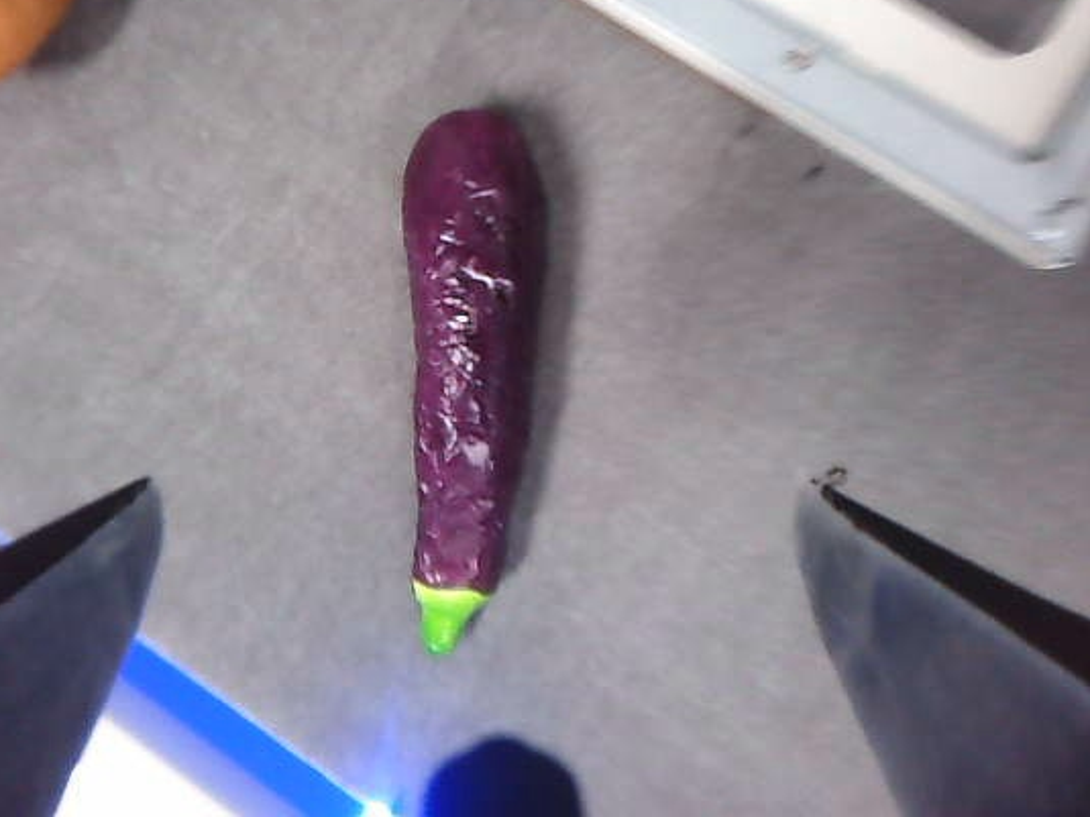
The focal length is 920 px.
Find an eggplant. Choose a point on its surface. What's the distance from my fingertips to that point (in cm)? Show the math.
Where the fingertips would meet: at (496, 545), depth ≈ 12.3 cm
Eggplant: at (475, 204), depth ≈ 26.7 cm
Forward = object depth - fingertip depth = 26.7 - 12.3 = 14.4 cm
Right of the fingertips ≈ -0.5 cm
Down from the fingertips ≈ -6.5 cm
Total distance = sqrt(forward^2 + right^2 + down^2) = sqrt(14.4^2 + (-0.5)^2 + (-6.5)^2) = 15.8 cm
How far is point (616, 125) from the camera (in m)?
0.29
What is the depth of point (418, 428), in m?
0.28
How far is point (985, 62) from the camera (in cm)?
23.7
